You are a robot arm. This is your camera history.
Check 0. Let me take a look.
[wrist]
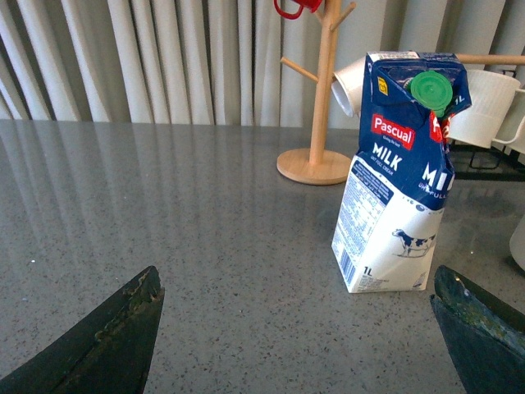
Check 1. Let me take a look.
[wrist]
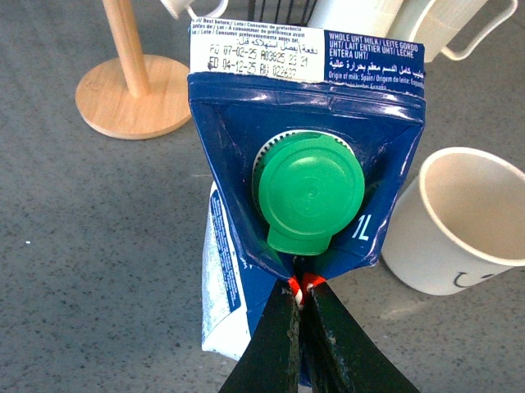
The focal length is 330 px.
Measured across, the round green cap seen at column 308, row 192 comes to 30 mm.
